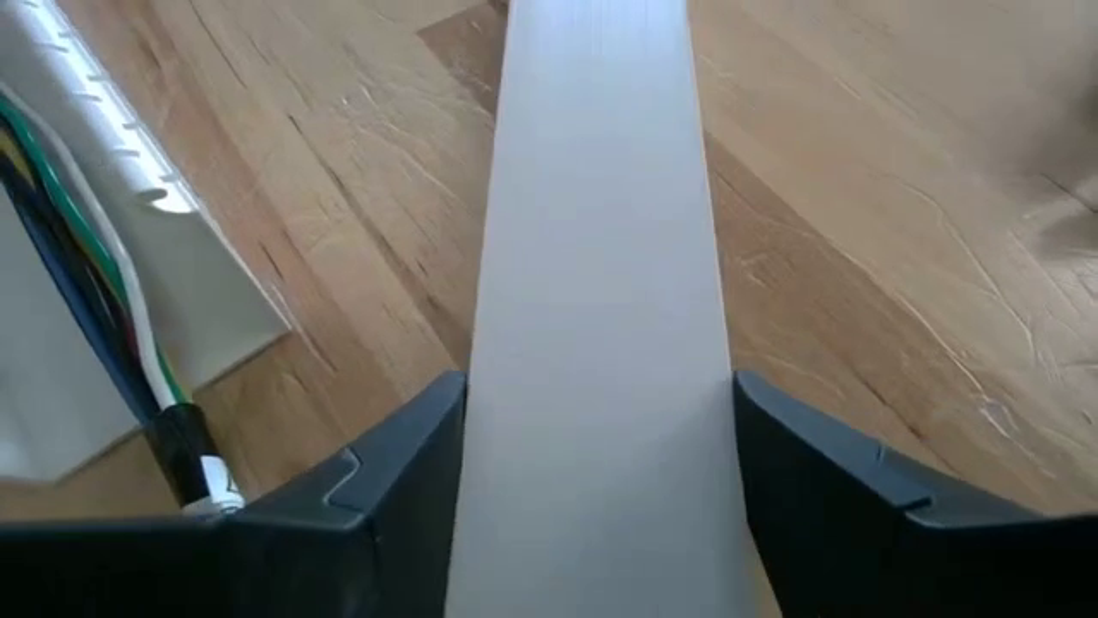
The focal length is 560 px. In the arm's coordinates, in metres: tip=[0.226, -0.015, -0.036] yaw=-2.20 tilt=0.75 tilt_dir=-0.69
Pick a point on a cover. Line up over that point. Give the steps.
Cover: at (592, 294)
Going straight down, the gripper lands at: (601, 405)
Error right in the picture ≈ -0.003 m
Error up in the picture ≈ 0.020 m
Picture right, in the arm's axes = (cos(yaw), sin(yaw)) = (cos(-2.20), sin(-2.20)) = (-0.589, -0.808)
Picture up, in the arm's axes = (-sin(yaw), cos(yaw)) = (0.808, -0.589)
Move = error right × picture right + error up × picture up = -0.003 × (-0.589, -0.808) + 0.020 × (0.808, -0.589) = (0.018, -0.009) m
Goal = tip + move = (0.226, -0.015) + (0.018, -0.009) = (0.244, -0.024) m
Distance to move = √(0.018² + (-0.009)²) = 0.02012 m
Lined up before moving (within 0.02 m)? 0.02012 ≥ 0.02, so no
